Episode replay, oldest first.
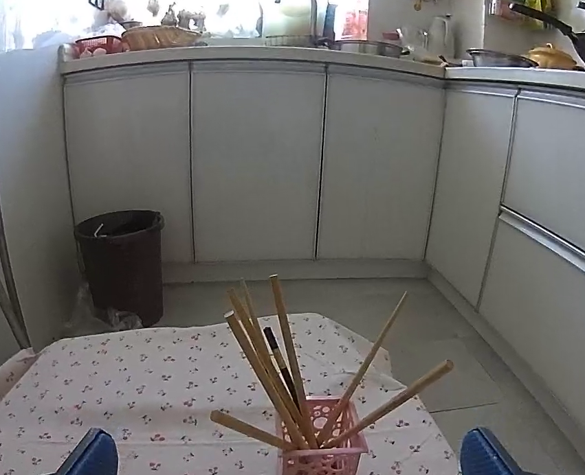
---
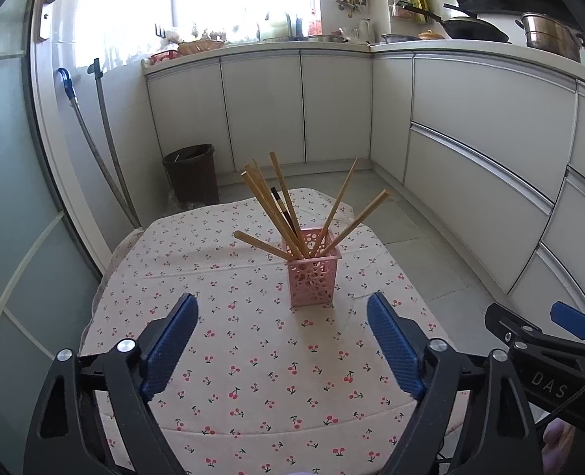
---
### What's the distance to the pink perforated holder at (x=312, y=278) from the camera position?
35 cm

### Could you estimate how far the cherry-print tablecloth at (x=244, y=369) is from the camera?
30 cm

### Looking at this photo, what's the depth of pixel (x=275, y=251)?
29 cm

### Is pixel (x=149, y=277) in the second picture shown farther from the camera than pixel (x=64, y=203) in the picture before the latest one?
no

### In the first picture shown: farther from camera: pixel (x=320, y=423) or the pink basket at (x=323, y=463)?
pixel (x=320, y=423)

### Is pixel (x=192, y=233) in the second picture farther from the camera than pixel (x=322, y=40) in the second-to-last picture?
no

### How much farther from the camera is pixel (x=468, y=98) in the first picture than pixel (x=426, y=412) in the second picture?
113 cm

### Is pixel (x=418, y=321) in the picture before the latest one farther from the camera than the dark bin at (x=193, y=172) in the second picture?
yes

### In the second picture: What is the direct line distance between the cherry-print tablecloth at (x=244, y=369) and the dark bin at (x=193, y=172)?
91 cm

